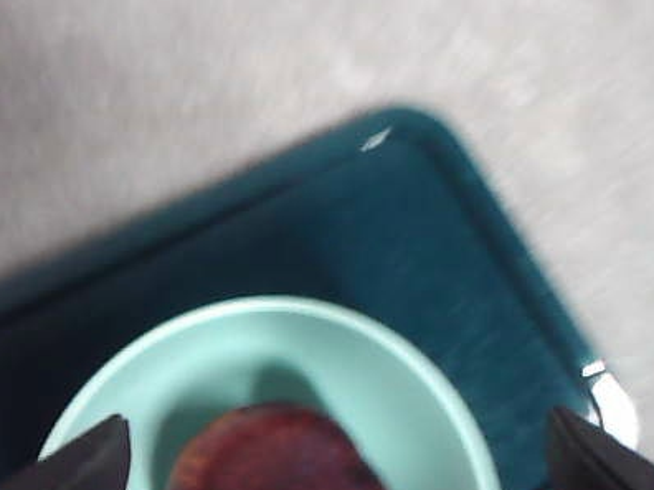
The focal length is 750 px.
1. What's the distance to point <293, 452> from the camera position?
a: 16 in b: 30 in c: 8 in
c: 8 in
2. Which sits further from the lens, point <33, 114> or point <81, 408>?
a: point <81, 408> b: point <33, 114>
b: point <33, 114>
3. distance point <81, 408> and point <78, 86>
a: 5 in b: 1 in c: 9 in d: 3 in
a: 5 in
4. How far apart are point <161, 60> and point <322, 423> in real space, point to point?
a: 4 in b: 6 in
b: 6 in
5. distance from camera to point <78, 86>?
a: 11 in b: 105 in c: 49 in d: 23 in
a: 11 in
6. Which is nearer to us in this shot, point <322, 423> or point <210, 226>?
a: point <322, 423> b: point <210, 226>
a: point <322, 423>
